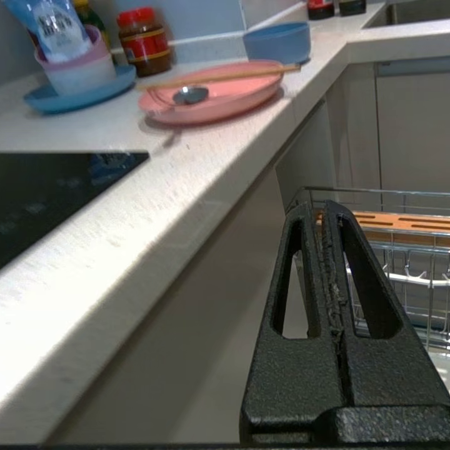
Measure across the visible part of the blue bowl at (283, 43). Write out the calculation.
Physical span ~ 10.3 cm
Edges: (245, 47), (310, 41)
Span in pixels = sqrt((310 - 245)**2 + (47 - 41)**2) = 65 px
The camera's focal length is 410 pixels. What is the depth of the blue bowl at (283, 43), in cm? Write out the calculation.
Depth = focal length * physical span / span in pixels = 410 * 10.3 / 65 = 65.0 cm
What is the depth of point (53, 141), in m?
0.522
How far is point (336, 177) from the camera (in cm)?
84.6
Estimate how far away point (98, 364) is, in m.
0.256
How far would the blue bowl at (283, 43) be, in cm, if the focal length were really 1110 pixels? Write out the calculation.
Depth = focal length * physical span / span in pixels = 1110 * 10.3 / 65 = 175.9 cm
